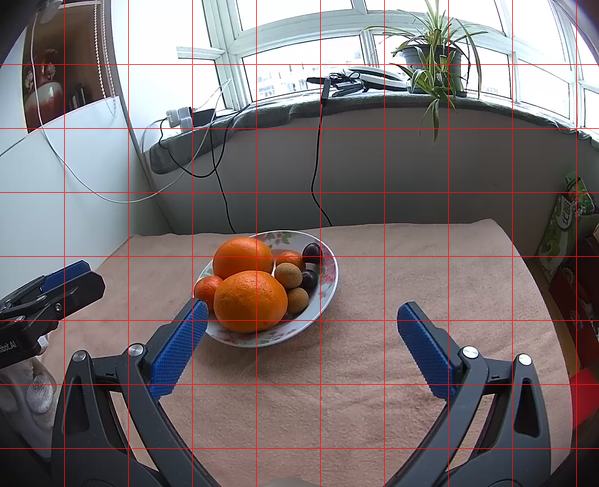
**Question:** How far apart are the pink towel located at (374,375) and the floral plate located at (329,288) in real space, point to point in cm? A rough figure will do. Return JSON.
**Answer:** {"answer_cm": 10}

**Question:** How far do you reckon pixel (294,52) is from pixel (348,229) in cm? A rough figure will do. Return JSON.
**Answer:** {"answer_cm": 110}

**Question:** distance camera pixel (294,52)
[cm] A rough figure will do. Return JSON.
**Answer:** {"answer_cm": 91}

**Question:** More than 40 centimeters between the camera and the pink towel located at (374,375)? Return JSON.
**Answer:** {"answer": false}

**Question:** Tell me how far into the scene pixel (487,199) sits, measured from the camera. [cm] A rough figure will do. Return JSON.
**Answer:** {"answer_cm": 40}

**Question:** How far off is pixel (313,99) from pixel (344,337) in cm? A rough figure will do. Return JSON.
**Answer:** {"answer_cm": 42}

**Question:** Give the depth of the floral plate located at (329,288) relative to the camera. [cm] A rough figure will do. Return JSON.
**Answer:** {"answer_cm": 23}

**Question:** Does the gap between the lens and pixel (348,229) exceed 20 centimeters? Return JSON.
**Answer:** {"answer": true}

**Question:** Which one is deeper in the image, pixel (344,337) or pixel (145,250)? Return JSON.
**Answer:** {"answer": "pixel (145,250)"}

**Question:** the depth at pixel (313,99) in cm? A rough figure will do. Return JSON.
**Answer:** {"answer_cm": 40}

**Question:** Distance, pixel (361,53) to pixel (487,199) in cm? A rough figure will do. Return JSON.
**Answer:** {"answer_cm": 96}

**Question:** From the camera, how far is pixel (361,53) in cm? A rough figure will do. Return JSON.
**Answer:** {"answer_cm": 86}

